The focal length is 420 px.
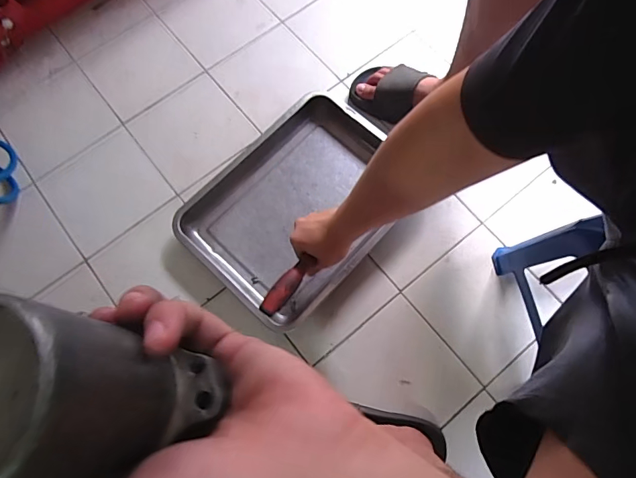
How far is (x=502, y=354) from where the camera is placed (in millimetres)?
686

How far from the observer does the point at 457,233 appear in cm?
75.8

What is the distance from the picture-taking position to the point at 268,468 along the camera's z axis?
0.126 meters

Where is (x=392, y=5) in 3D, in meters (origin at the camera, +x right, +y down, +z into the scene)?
(0.165, -0.515, 0.925)

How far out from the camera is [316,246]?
59.1cm

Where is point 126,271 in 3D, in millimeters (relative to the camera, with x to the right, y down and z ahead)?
(-338, 57, 741)

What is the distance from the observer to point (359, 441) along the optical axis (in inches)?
5.35

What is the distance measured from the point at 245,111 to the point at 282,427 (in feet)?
2.562

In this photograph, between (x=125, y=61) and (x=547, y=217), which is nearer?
(x=547, y=217)

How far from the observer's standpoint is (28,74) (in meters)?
0.862

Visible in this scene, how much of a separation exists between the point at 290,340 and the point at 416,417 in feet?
0.754

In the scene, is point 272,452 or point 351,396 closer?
point 272,452

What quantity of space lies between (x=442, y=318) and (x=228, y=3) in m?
0.792

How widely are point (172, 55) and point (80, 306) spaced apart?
1.757ft

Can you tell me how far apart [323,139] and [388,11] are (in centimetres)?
35.6

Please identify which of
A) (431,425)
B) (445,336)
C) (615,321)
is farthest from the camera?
(445,336)

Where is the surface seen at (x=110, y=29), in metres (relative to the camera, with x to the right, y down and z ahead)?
(-0.448, -0.451, 0.906)

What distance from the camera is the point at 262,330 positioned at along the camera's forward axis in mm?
700

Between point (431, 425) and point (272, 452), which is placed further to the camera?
point (431, 425)

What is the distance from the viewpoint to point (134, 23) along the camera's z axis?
2.981 feet

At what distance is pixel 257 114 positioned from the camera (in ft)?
2.718

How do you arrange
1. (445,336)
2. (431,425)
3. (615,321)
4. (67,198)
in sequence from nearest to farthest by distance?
1. (615,321)
2. (431,425)
3. (445,336)
4. (67,198)

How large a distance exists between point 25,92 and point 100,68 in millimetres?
154
